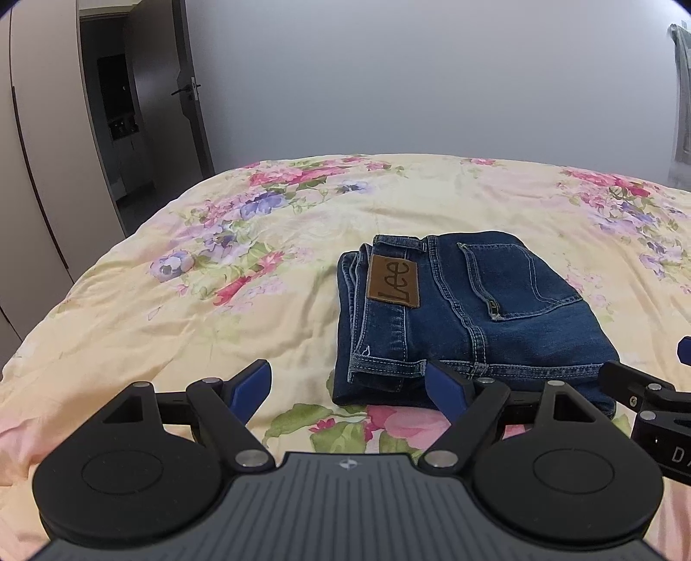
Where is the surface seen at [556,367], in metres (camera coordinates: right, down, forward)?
(0.169, 0.065, 0.216)

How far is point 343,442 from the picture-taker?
9.03 inches

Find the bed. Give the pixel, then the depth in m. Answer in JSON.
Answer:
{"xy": [173, 302], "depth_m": 0.378}

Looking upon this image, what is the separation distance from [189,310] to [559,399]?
389 mm

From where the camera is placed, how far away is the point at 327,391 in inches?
10.59

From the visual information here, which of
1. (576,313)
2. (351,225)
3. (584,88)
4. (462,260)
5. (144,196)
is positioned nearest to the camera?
(576,313)

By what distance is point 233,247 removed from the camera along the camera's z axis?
1.638ft

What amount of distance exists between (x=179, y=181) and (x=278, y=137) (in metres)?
0.842

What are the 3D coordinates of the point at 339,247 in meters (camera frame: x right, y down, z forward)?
(-0.011, -0.055, 0.451)

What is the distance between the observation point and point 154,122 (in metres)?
1.880

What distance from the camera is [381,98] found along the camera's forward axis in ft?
5.386

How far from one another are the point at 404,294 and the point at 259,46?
82.94 inches

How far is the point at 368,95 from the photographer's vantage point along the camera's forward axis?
1.652m

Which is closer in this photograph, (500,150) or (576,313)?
(576,313)

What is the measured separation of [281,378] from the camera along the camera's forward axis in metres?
0.281

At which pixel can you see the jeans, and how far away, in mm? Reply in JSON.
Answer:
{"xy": [467, 311], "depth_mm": 282}

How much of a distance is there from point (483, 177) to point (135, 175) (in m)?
4.154

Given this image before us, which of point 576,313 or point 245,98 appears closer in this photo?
point 576,313

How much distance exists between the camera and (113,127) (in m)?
3.055
